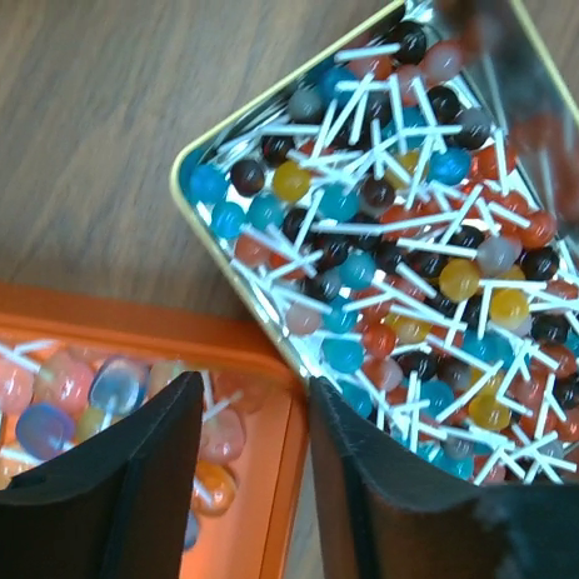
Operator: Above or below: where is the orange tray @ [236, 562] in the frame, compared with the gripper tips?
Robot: Below.
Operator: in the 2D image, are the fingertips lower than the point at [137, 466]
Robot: No.
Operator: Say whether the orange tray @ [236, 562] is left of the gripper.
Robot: Yes.
